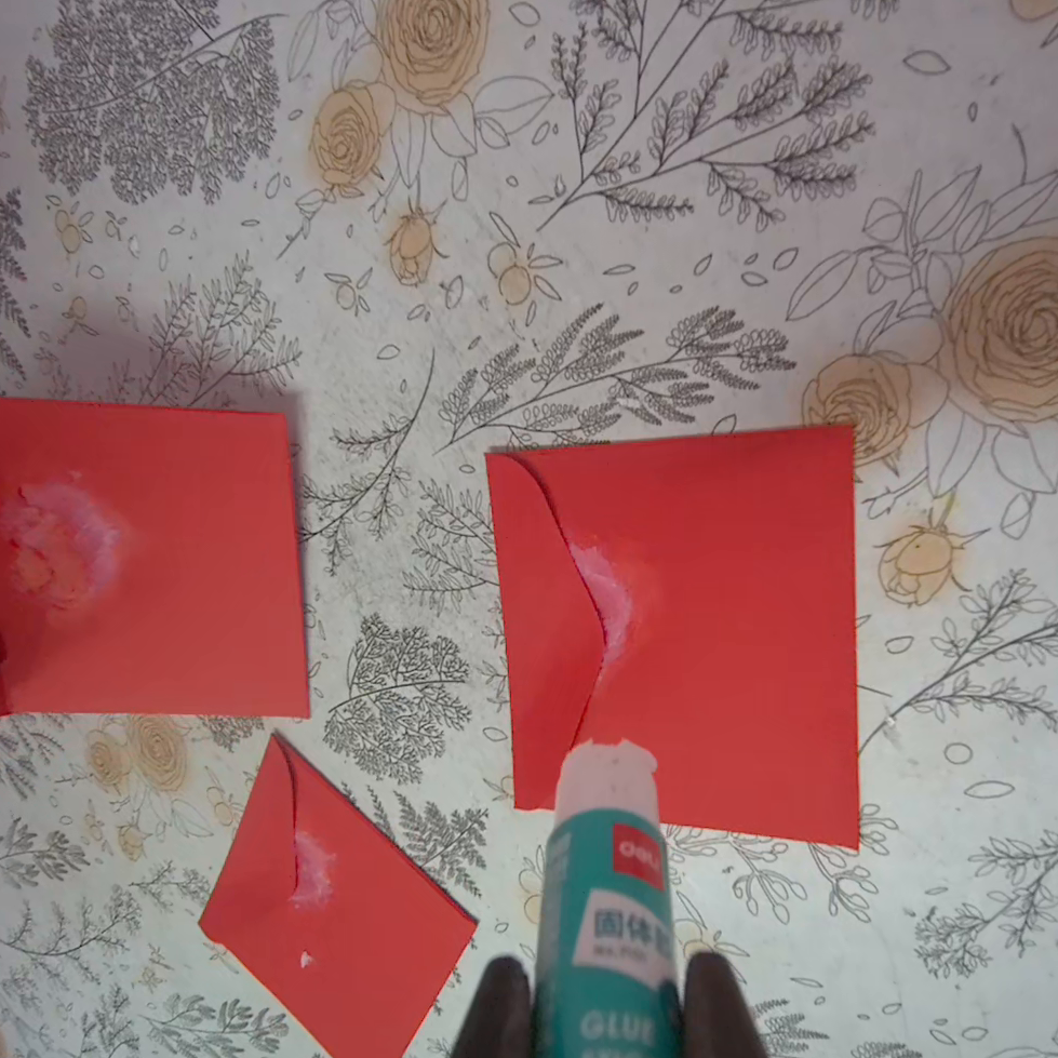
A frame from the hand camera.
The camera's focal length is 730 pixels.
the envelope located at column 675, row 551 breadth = 10.5 centimetres
